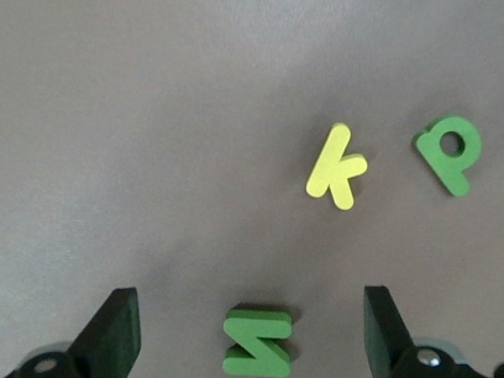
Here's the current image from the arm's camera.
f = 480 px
Q: Is the green N-shaped letter @ <257, 357> beyond where the jaws end up after a 70 mm advance along their pointing direction? Yes or no?
A: No.
Q: In this wrist-cam shot, should you move up or down to point straight at the green N-shaped letter @ <257, 357>?
A: down
